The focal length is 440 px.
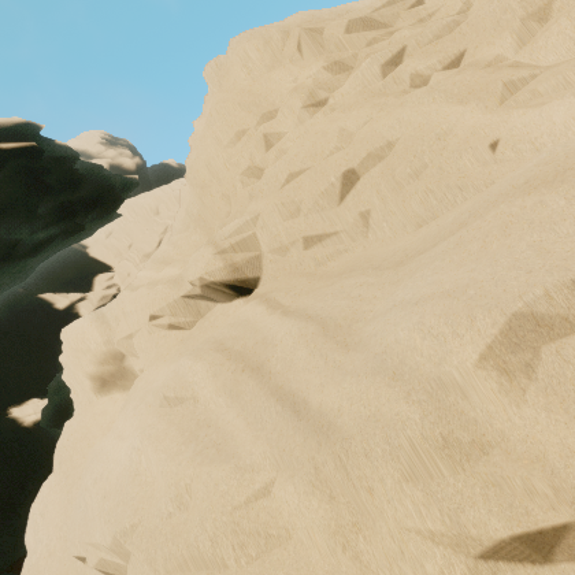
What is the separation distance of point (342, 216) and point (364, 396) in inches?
79.5

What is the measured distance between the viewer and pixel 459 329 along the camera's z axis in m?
1.80

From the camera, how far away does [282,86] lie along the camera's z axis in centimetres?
526

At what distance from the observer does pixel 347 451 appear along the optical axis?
199 centimetres

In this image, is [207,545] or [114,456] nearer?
[207,545]

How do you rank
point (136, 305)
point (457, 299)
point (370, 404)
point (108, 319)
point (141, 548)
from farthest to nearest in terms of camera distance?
point (108, 319) → point (136, 305) → point (141, 548) → point (370, 404) → point (457, 299)

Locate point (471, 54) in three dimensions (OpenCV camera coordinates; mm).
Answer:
(1612, -2031, 3724)

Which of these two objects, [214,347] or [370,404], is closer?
[370,404]

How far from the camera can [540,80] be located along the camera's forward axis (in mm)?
2952

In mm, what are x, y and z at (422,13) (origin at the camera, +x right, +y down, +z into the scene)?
(1534, -3093, 4872)

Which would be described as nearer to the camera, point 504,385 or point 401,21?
point 504,385

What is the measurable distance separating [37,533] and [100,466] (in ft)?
7.61

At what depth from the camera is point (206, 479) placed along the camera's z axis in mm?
2577

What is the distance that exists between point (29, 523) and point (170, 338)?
2.95 meters

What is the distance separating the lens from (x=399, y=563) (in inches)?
72.2

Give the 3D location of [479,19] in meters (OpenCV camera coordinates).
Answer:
(1.68, -2.32, 3.71)

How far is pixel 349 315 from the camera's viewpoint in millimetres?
2644

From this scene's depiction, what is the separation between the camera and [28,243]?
1548 cm

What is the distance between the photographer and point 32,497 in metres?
36.7

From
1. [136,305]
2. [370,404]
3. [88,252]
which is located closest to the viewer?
[370,404]

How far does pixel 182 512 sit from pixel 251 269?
2127 mm

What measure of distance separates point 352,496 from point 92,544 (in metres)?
2.64

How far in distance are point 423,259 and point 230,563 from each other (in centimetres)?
196
